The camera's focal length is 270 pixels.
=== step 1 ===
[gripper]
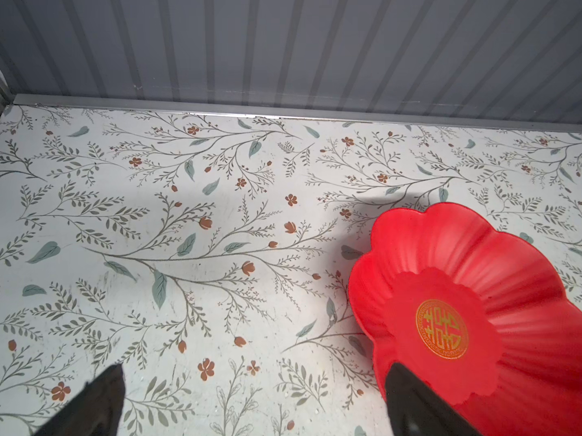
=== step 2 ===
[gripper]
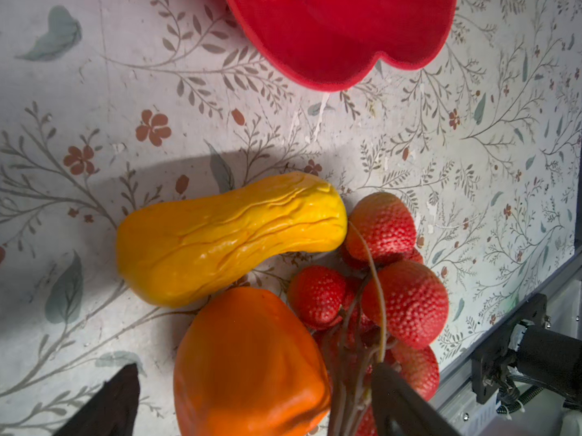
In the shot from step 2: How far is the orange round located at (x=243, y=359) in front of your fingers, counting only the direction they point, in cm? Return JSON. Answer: {"answer_cm": 1.5}
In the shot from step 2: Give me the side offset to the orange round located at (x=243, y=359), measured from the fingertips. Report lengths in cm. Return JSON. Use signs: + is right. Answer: {"right_cm": -0.3}
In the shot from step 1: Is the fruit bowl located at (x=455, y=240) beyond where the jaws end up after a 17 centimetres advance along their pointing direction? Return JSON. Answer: {"answer": true}
